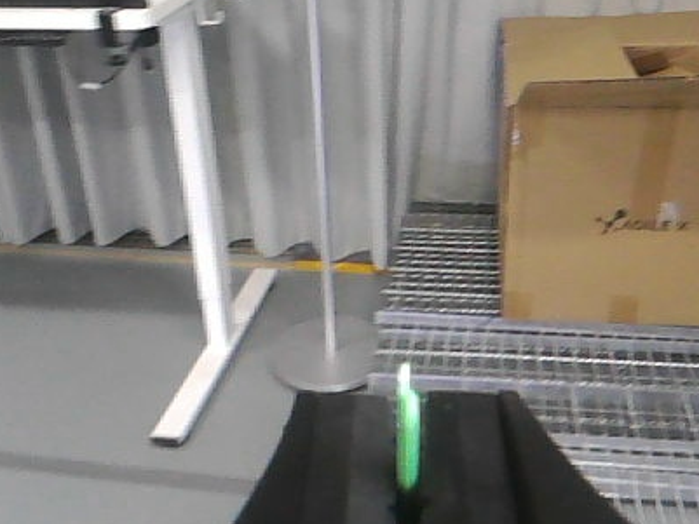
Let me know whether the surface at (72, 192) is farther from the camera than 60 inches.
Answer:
yes
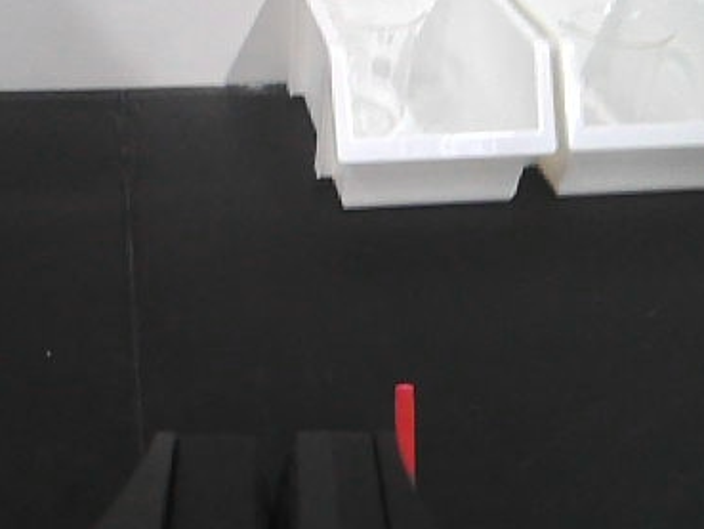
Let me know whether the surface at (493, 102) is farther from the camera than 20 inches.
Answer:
yes
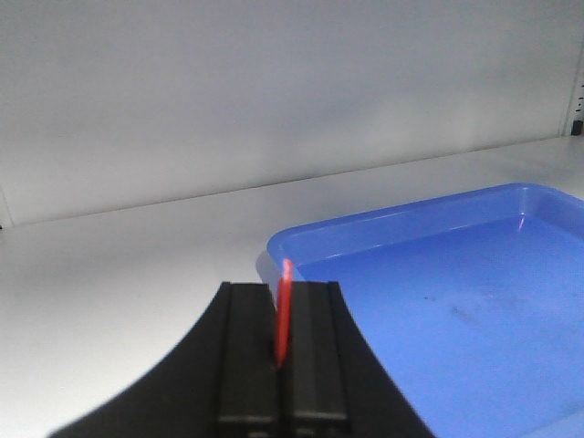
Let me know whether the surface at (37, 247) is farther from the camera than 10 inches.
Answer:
yes
